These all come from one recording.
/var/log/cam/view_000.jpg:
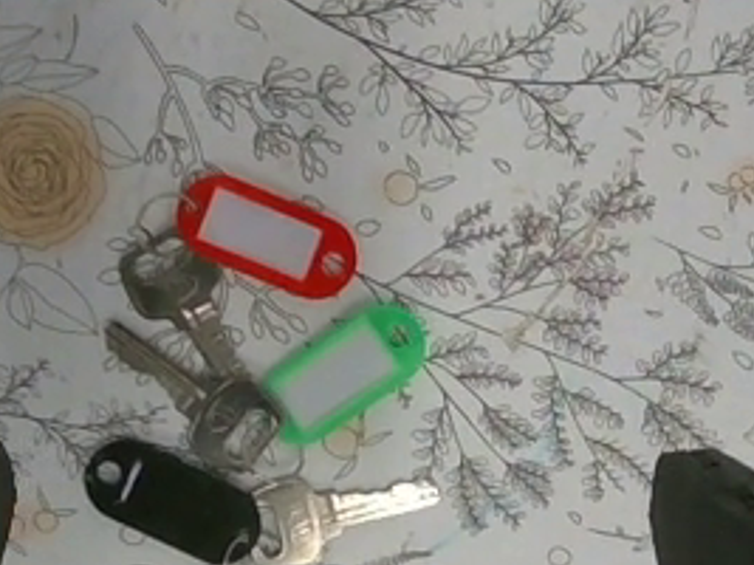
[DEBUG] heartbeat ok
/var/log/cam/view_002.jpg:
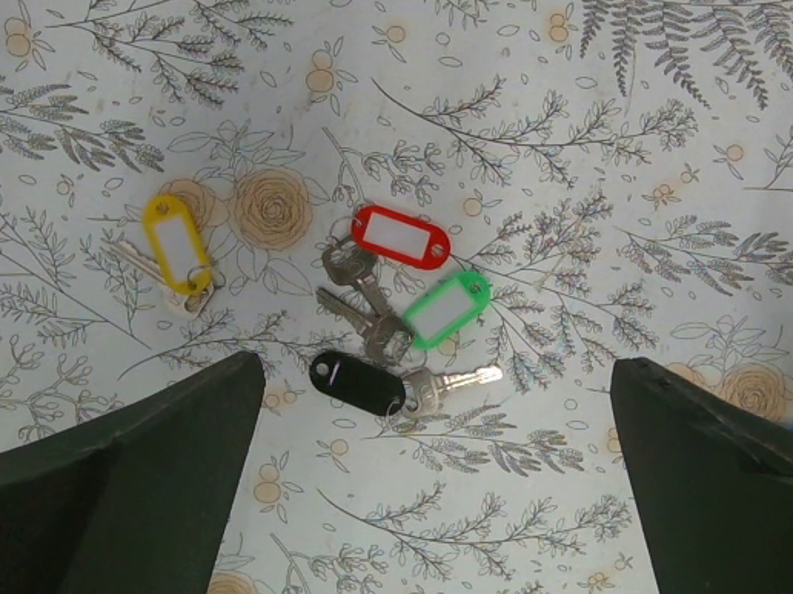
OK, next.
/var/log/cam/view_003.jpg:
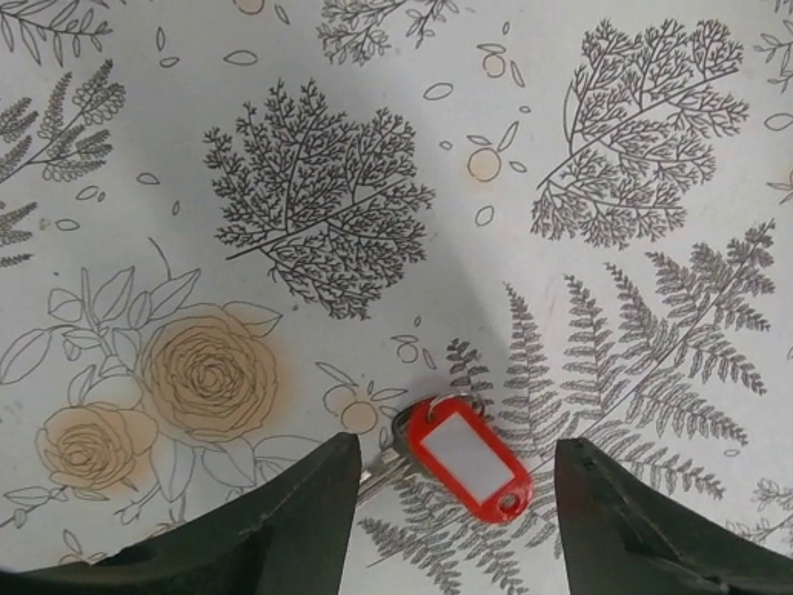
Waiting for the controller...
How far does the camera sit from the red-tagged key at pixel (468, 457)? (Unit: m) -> Approximately 0.183 m.
